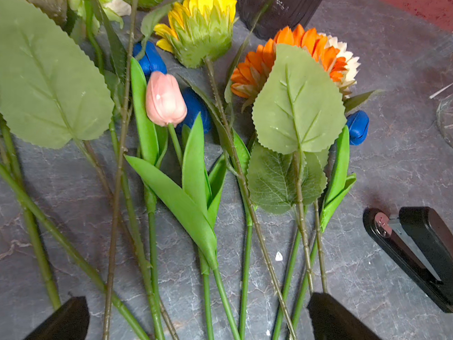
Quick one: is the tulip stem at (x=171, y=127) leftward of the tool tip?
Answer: Yes.
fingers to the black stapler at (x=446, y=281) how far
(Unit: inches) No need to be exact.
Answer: It's 13 inches.
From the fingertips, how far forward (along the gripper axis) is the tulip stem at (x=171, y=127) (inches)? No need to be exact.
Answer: Something like 5 inches.
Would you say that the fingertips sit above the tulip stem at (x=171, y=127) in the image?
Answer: No.
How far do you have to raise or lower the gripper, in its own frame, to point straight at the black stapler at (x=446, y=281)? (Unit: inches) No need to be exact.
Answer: Move 5 inches down.
